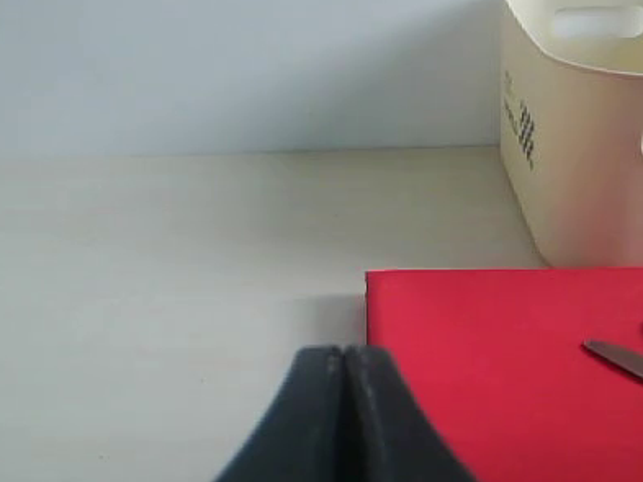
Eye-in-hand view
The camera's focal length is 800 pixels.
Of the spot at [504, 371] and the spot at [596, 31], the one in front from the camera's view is the spot at [504, 371].
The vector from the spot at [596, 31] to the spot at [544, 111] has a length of 222 mm.
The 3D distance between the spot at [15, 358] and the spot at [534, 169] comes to 318 mm.
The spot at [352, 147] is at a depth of 674 mm.
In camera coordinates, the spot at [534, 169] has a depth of 484 mm.
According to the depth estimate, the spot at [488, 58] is 630 mm from the camera.
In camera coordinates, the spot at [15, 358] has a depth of 457 mm.
